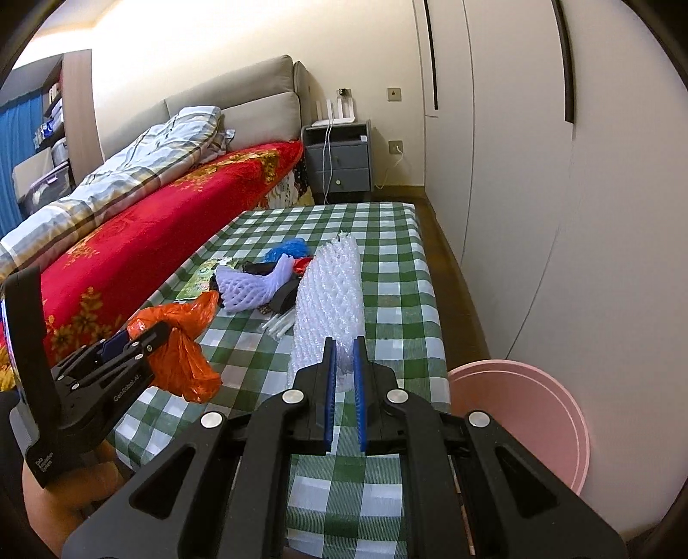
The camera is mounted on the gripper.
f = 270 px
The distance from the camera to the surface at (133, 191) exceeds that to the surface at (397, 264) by 19.1 centimetres.
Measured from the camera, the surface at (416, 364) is 27.6 centimetres away.
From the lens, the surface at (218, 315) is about 37.3 centimetres away.
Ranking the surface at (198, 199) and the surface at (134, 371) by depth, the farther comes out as the surface at (198, 199).
